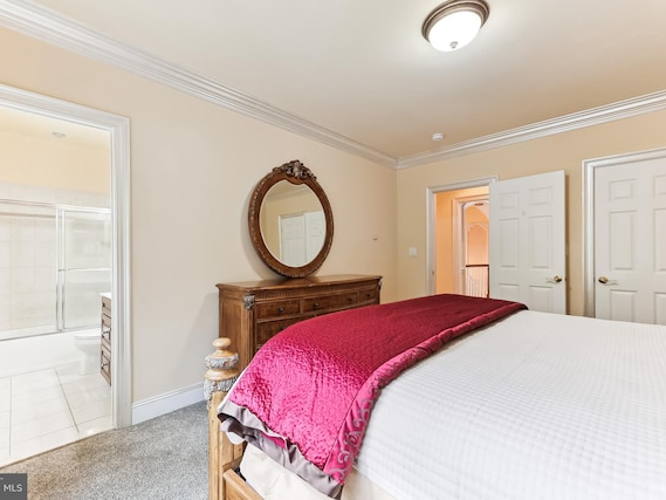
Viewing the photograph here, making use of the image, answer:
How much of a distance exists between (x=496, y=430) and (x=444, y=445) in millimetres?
123

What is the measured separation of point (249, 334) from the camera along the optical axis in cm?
222

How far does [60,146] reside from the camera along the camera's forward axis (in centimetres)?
362

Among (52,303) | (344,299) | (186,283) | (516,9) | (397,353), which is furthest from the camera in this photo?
(52,303)

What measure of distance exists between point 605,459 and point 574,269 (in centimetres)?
323

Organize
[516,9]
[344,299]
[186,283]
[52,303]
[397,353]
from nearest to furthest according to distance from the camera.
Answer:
[397,353]
[516,9]
[186,283]
[344,299]
[52,303]

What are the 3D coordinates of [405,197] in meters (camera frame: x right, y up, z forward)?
(1.02, 0.74, 4.45)

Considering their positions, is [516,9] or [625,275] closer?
[516,9]

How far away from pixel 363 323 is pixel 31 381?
3371 mm

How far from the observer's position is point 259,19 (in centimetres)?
179

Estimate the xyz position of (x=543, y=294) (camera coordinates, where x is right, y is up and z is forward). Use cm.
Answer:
(216, -46, 330)

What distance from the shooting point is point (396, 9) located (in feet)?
5.73

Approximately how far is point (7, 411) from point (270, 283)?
2.14m

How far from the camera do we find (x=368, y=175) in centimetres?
405

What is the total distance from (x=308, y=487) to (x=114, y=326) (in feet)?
5.68

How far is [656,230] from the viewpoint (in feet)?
9.24

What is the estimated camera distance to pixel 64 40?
1.78m

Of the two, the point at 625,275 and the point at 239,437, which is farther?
the point at 625,275

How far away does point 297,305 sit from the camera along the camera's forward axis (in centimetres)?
252

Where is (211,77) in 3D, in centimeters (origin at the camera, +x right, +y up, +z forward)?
(-94, 132, 235)

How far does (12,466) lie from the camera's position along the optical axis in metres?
1.59

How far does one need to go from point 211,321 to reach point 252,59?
1.97 meters

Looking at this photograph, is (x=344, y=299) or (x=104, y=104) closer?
(x=104, y=104)
